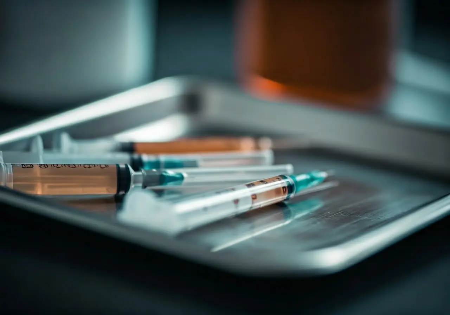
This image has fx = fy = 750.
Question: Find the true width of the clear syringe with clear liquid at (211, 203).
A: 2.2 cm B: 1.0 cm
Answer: B

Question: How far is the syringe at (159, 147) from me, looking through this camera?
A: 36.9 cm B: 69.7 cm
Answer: A

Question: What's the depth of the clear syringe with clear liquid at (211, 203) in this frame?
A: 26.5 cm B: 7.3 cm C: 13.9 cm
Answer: A

